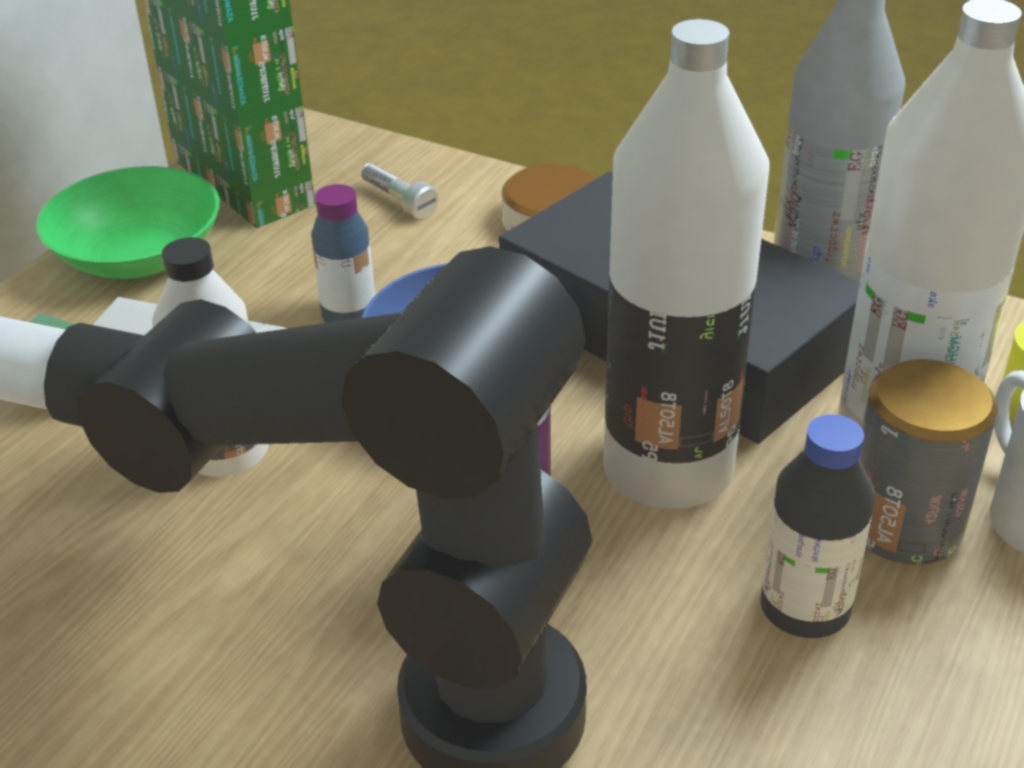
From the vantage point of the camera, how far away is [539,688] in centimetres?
72.9

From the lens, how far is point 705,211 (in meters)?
0.752

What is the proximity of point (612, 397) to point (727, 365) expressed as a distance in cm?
8.0

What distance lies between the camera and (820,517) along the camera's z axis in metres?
0.750

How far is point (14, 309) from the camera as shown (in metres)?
1.080

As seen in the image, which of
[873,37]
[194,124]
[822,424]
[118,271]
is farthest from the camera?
[194,124]

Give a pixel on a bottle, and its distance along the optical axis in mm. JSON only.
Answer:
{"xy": [818, 532], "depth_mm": 755}

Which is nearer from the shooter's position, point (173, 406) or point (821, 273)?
point (173, 406)

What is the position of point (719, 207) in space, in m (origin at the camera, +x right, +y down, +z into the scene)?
(0.113, -0.096, 0.752)

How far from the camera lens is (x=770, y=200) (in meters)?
2.766

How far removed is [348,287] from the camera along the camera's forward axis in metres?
1.030

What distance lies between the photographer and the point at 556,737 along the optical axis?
720 mm

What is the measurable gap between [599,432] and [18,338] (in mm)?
385

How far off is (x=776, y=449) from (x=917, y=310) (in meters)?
0.156

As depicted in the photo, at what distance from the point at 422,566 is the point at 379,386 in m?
0.108

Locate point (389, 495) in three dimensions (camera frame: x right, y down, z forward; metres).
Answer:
(-0.081, 0.074, 0.910)

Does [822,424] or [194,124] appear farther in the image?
[194,124]

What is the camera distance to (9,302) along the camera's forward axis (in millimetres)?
1087
